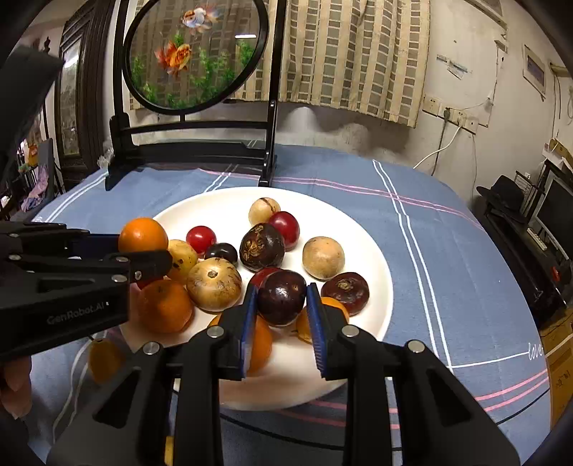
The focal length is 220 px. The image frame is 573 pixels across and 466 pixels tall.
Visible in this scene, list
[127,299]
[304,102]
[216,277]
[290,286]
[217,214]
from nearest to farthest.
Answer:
1. [127,299]
2. [290,286]
3. [216,277]
4. [217,214]
5. [304,102]

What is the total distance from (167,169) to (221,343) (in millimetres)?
438

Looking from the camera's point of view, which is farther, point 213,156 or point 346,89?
point 346,89

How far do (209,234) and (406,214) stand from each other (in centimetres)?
28.0

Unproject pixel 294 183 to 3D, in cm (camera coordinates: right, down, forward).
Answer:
(1.8, -8.4, 36.1)

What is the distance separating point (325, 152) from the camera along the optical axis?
494 millimetres

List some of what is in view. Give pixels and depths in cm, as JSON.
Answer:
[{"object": "dark purple fruit", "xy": [282, 302], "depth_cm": 10.3}]

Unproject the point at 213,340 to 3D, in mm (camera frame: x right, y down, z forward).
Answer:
(-25, 38, 69)

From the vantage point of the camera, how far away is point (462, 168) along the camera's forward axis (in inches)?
31.74

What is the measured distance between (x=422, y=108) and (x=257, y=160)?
87.4cm

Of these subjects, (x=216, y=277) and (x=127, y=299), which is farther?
(x=216, y=277)

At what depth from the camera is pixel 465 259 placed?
229mm

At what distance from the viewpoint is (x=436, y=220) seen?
295mm

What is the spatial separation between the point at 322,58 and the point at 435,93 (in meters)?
0.537

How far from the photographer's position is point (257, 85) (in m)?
0.701

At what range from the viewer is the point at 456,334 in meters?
0.149

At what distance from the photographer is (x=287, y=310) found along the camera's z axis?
10.4 cm

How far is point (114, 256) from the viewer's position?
88 millimetres
